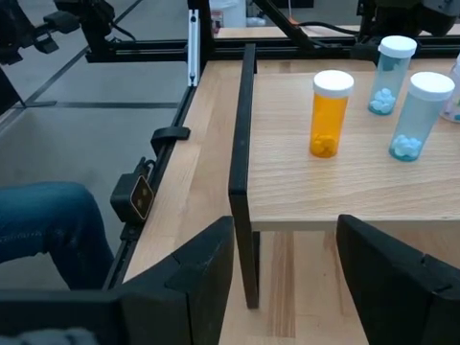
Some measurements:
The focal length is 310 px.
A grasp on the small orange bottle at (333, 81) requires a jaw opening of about 0.8 in.
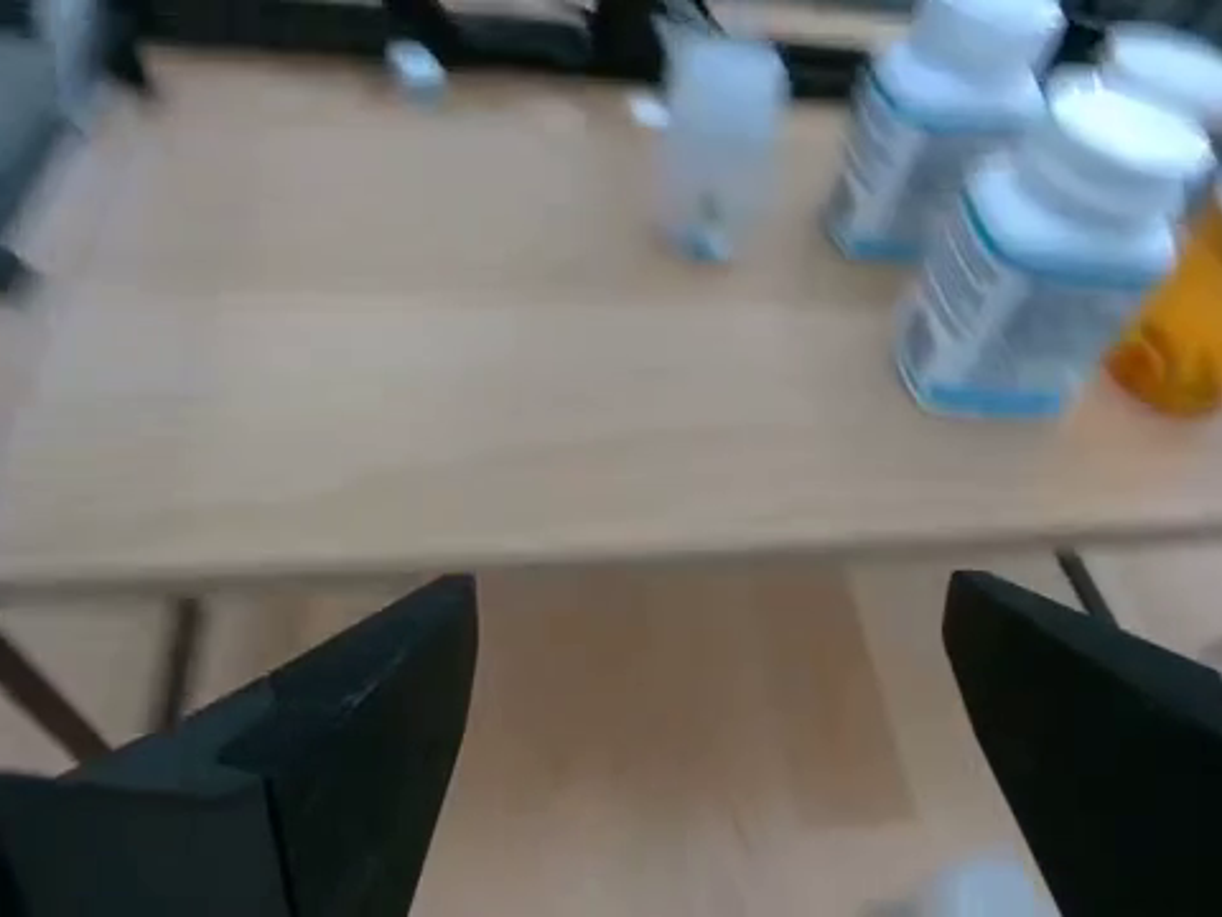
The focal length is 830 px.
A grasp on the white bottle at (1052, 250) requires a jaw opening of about 2.0 in.
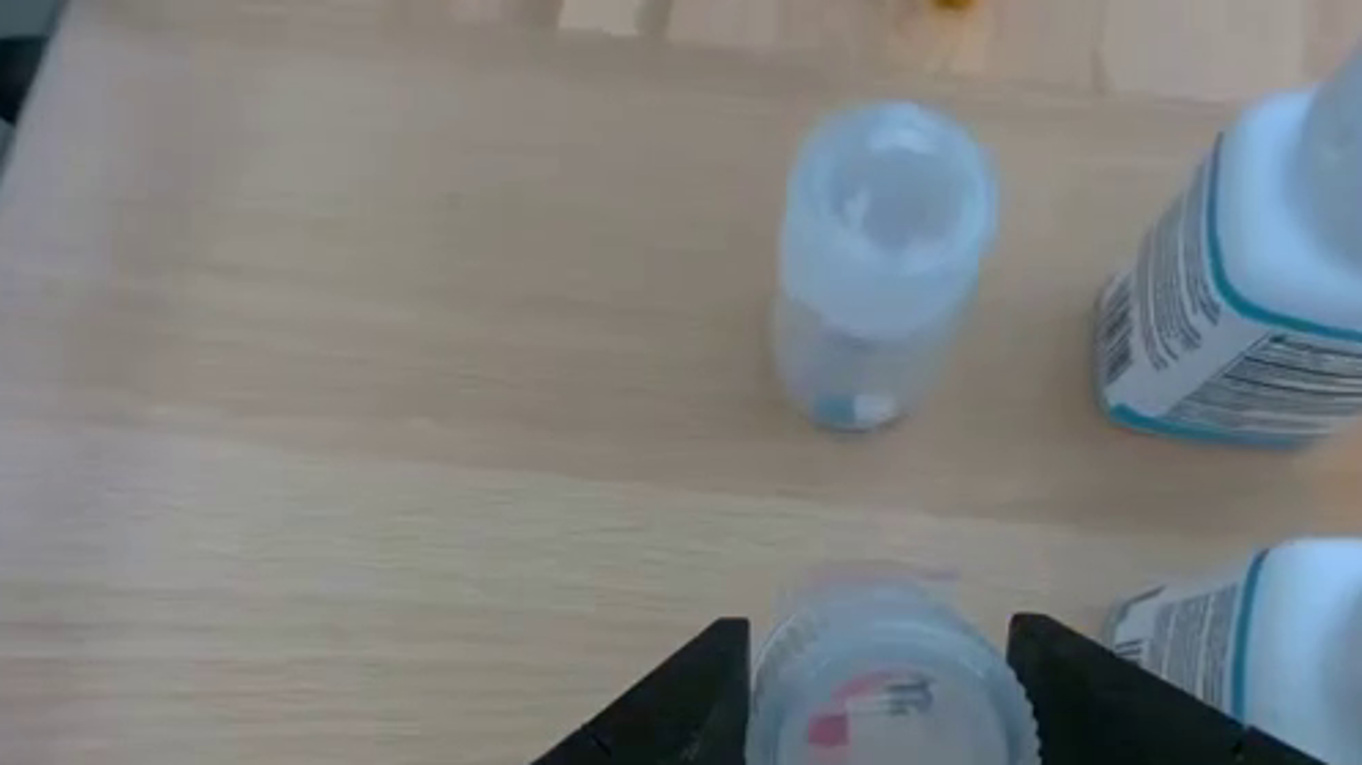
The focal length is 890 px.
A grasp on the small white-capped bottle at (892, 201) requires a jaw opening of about 1.2 in.
